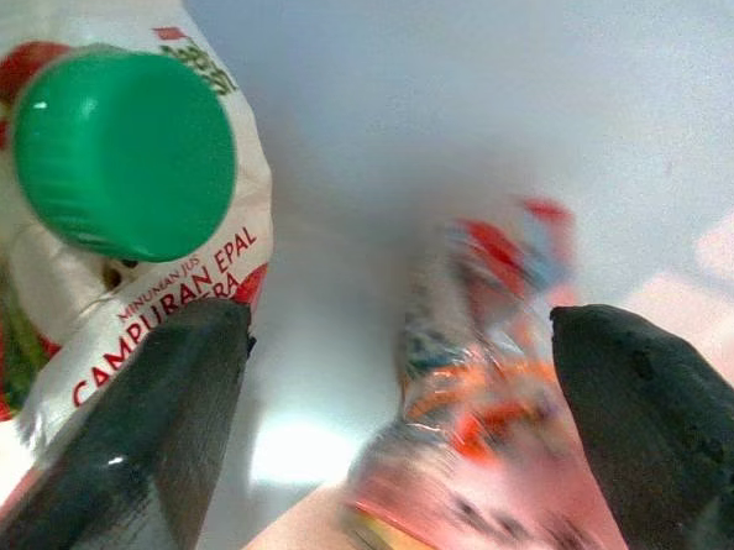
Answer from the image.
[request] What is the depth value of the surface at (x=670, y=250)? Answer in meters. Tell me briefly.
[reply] About 0.17 m.
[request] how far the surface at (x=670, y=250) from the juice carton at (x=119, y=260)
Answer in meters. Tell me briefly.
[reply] Around 0.18 m.
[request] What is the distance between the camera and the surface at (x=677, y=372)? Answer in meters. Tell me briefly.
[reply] Roughly 0.07 m from the viewpoint.
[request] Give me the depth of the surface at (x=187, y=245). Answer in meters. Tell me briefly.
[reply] Looks like 0.08 m.
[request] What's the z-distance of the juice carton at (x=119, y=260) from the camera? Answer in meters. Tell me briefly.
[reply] It's about 0.08 m away.
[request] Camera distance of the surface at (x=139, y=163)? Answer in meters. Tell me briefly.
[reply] The camera is 0.07 m from the surface at (x=139, y=163).
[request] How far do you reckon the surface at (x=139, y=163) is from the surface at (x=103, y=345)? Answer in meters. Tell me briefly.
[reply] Approximately 0.03 m.
